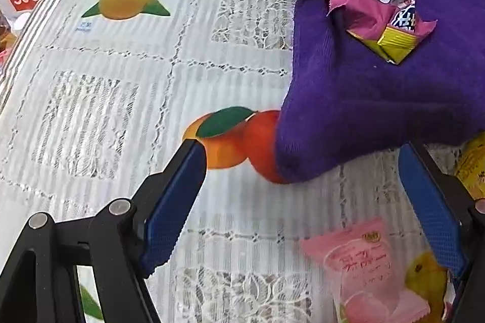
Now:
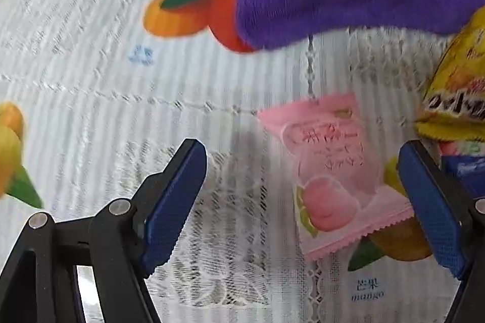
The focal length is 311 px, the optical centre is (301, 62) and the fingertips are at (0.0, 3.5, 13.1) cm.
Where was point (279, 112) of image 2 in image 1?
[319, 241]
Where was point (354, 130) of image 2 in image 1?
[383, 252]
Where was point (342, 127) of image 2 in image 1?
[373, 251]
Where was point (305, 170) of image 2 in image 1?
[345, 290]
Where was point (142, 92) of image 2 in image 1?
[192, 224]
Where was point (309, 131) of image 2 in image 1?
[348, 260]
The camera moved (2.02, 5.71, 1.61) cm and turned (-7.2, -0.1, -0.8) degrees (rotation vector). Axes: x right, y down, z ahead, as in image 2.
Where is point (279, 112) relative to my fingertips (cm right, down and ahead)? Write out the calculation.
In image 1: (319, 241)
Lens distortion: too large to triangulate
Estimated depth ≈ 15.0 cm
Right of the camera = (x - centre x) × depth / focal length = (279 - 301) × 15.0 / 311 = -1.1 cm
Down from the camera = (y - centre y) × depth / focal length = (112 - 62) × 15.0 / 311 = 2.4 cm
From the fingertips = (right, down, depth) - fingertips = (-1.1, 2.4, 15.0) - (0.0, 3.5, 13.1) = (-1.1, -1.1, 1.9) cm
Between the fingers? no
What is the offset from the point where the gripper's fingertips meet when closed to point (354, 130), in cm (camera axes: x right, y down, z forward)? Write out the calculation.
In image 1: (383, 252)
Lens distortion: too large to triangulate
Estimated depth ≈ 14.5 cm
Right of the camera ≈ 2.6 cm
Down from the camera ≈ 3.3 cm
From the fingertips = (right, down, depth) - fingertips = (2.6, 3.3, 14.5) - (0.0, 3.5, 13.1) = (2.6, -0.2, 1.4) cm
Between the fingers? maybe
